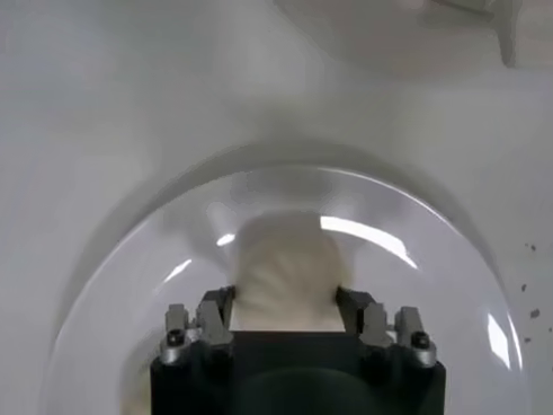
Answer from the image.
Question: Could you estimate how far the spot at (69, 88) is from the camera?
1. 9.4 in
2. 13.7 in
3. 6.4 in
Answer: 1

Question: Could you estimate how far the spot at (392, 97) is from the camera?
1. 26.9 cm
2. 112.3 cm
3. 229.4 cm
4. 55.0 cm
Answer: 1

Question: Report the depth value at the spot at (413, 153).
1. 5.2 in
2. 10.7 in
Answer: 2

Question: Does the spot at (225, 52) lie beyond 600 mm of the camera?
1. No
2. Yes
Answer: 1

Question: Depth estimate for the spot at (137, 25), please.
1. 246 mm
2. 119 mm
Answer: 1

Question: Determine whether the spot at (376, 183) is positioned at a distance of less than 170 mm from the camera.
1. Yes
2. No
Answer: 2

